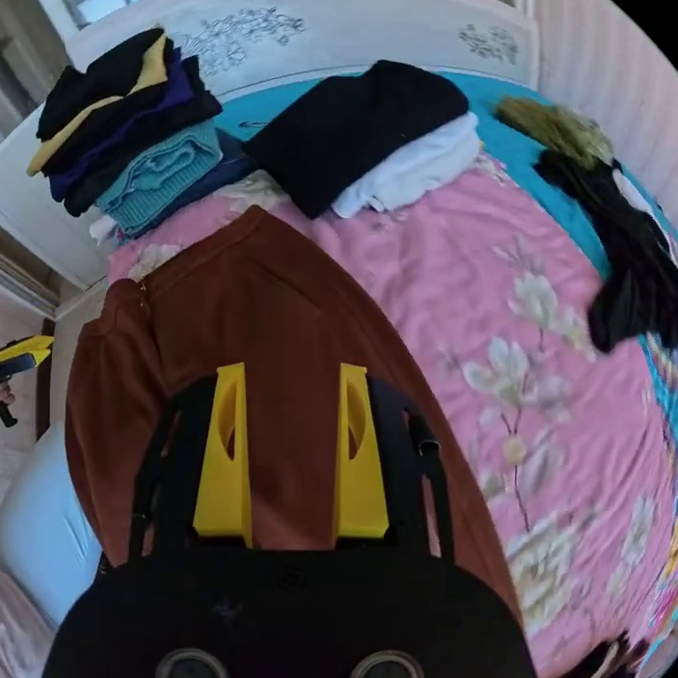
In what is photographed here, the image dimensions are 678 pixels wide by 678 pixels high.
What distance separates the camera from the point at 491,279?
32.4 centimetres

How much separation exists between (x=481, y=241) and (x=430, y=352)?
0.19 metres

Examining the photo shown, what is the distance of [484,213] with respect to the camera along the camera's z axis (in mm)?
370

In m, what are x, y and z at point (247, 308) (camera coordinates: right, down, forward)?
(-0.104, -0.037, 0.296)

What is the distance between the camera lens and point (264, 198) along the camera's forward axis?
0.38m

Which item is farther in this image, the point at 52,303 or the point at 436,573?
the point at 52,303

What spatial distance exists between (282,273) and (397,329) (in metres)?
0.15

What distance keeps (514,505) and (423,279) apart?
275 mm

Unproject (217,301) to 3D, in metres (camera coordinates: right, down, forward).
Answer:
(-0.143, -0.047, 0.300)

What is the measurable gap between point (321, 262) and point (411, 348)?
0.458 feet

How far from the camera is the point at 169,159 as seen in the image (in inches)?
11.69

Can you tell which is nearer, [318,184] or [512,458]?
[512,458]

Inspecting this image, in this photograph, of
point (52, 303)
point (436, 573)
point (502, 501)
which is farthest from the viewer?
point (52, 303)

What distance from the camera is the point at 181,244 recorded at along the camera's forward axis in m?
0.34

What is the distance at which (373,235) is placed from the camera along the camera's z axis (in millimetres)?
345

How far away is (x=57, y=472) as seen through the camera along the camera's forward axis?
0.650ft

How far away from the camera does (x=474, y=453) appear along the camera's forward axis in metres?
0.25

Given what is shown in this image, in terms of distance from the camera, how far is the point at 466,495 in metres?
0.22

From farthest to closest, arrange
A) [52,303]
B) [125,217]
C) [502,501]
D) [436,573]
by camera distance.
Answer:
[52,303]
[125,217]
[502,501]
[436,573]

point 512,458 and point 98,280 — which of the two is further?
point 98,280

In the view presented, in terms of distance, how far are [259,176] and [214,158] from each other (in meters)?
0.08

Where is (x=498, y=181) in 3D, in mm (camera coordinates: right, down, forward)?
(298, -287, 413)

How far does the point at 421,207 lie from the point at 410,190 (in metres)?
0.03
